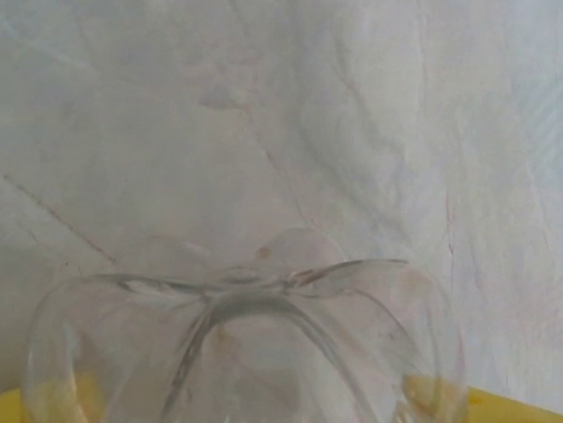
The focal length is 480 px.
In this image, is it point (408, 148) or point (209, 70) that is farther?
point (408, 148)

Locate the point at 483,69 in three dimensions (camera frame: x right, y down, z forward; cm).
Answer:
(8.1, -5.7, 19.8)

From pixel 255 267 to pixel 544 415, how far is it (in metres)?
0.070

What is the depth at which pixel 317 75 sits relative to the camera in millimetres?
138

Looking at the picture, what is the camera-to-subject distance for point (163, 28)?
0.351 ft

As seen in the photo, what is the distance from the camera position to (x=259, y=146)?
0.408ft

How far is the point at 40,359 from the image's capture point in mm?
85

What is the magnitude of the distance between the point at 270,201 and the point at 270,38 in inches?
1.70

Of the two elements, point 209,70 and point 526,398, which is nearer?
point 209,70

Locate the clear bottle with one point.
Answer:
(247, 355)

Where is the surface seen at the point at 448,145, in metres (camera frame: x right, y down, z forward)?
(0.062, -0.024, 0.181)

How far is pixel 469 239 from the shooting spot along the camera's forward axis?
0.626 feet

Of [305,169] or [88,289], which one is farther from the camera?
[305,169]

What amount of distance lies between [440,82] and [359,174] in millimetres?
56

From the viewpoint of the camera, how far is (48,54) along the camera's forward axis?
0.091m

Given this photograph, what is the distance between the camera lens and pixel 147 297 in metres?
0.099

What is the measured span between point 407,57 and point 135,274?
0.118 metres

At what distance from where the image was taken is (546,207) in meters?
0.236
